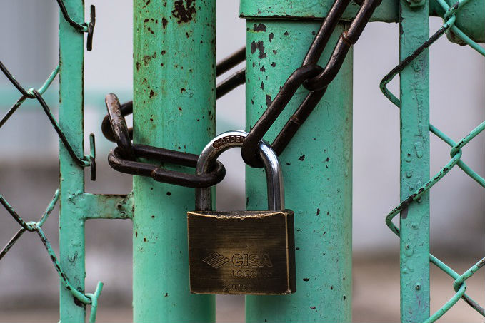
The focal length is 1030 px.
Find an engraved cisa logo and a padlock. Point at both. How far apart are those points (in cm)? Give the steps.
Engraved cisa logo: at (238, 260), depth ≈ 48.6 cm
Padlock: at (241, 235), depth ≈ 48.6 cm
Gap across the image ≈ 1.2 cm
Depth gap = 48.6 - 48.6 = 0.0 cm
Total distance = √(gap across the image² + depth gap²) = √(1.2² + 0.0²) = 1.2 cm
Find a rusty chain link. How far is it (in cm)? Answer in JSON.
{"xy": [156, 154], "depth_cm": 49.5}
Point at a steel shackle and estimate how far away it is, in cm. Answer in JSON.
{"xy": [231, 143], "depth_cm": 48.4}
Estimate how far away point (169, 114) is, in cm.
50.1
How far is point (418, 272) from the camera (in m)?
0.490
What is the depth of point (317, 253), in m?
0.487
